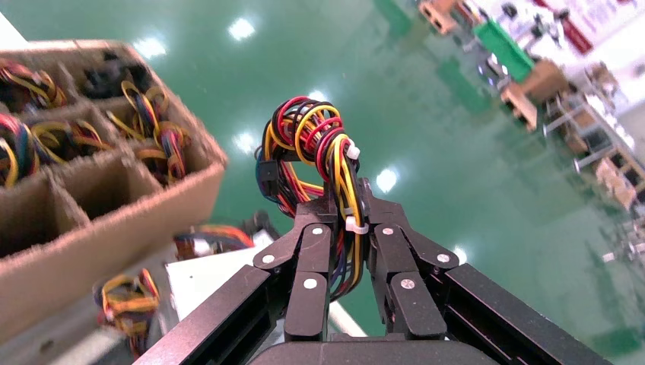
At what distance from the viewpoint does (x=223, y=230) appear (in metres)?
0.445

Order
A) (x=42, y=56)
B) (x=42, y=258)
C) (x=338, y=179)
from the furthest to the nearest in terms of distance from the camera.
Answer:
(x=42, y=56) → (x=42, y=258) → (x=338, y=179)

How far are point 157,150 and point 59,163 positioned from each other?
11.4cm

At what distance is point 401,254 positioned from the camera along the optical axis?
10.3 centimetres

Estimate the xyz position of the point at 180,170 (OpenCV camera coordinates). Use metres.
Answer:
(-0.206, -0.022, 0.474)

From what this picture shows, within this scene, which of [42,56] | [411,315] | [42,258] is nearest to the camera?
[411,315]

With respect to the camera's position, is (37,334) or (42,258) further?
(37,334)

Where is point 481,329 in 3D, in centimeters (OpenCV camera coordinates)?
(4.2, 3.9, 8.9)

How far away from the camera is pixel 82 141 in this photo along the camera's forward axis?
0.431 m

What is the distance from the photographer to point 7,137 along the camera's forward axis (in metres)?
0.359

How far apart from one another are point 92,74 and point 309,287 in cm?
49.1

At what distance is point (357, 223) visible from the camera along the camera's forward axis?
0.129 meters

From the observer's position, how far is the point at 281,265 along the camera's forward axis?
0.101 m

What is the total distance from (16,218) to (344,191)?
0.456 metres

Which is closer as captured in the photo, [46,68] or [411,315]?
[411,315]

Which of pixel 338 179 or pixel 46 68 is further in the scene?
pixel 46 68

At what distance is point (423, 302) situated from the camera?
0.273ft

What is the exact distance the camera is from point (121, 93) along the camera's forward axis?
484mm

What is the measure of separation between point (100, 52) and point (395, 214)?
1.824ft

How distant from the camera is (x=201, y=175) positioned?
47.2 cm

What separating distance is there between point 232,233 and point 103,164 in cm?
18.9

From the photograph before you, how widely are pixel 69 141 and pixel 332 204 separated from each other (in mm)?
455

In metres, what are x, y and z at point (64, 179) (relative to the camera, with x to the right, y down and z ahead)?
(-0.314, -0.009, 0.396)
